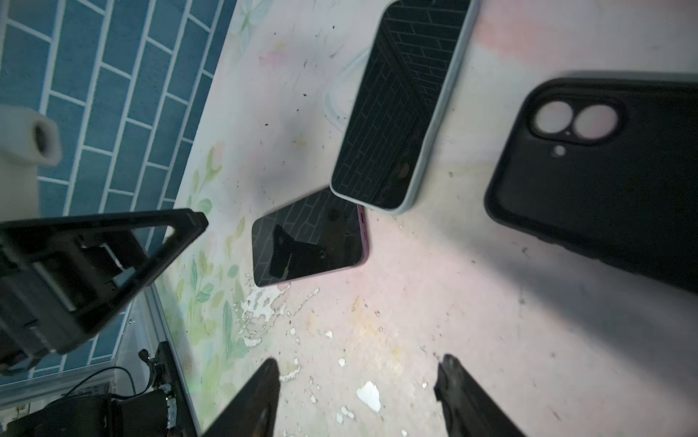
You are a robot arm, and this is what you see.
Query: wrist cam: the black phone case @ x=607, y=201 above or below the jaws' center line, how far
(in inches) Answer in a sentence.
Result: From the hand camera's perspective, the black phone case is offset from the gripper centerline by 1.8 inches up.
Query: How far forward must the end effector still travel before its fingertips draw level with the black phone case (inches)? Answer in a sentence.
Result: Looking down the gripper's axis, the fingertips are behind the black phone case by 1.8 inches.
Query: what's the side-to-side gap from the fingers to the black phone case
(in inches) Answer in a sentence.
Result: To line the gripper up with the black phone case, it needs to move 4.8 inches right.
